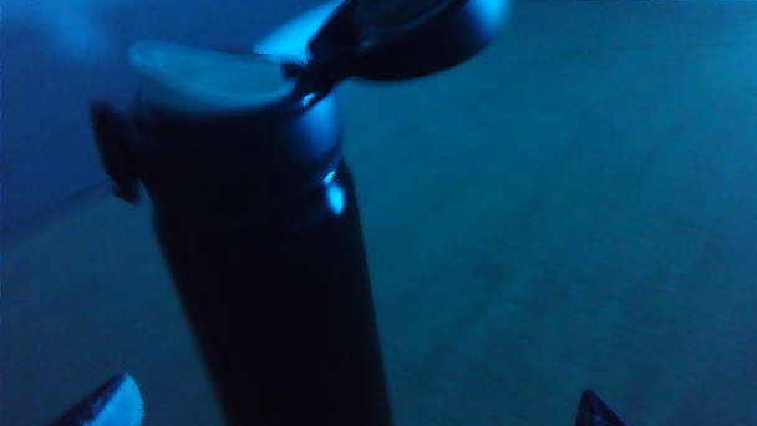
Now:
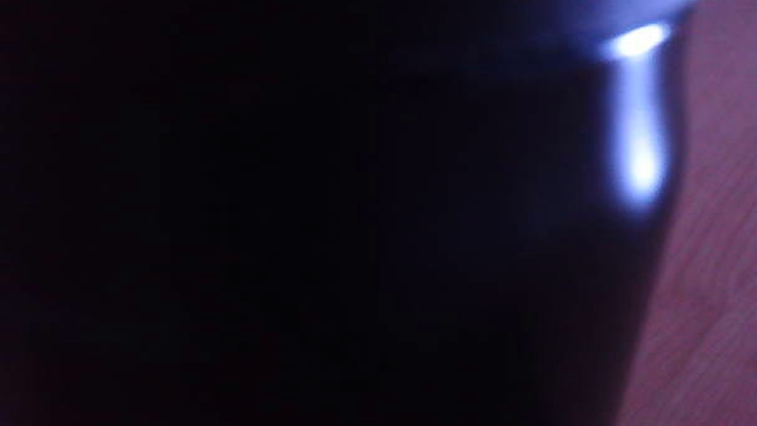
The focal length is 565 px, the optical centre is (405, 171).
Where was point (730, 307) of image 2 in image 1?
[523, 274]
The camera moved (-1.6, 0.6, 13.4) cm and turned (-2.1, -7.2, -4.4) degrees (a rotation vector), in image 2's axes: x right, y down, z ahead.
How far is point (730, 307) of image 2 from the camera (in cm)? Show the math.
In image 1: (523, 274)
Lens distortion: small
Without the rotation = (523, 274) rotated by (2.1, 7.2, 4.4) degrees = (591, 268)
Parallax in x = 591 - 730 = -139 px
Pixels from centre = 591 - 405 = 186 px
Depth = (focal length * move right - pixels from centre * move ahead) / parallax = (565 * (-1.6) - 186 * 13.4) / (-139) = (-904 - 2492.4) / (-139) = -3396.4 / (-139) = 24.4 cm
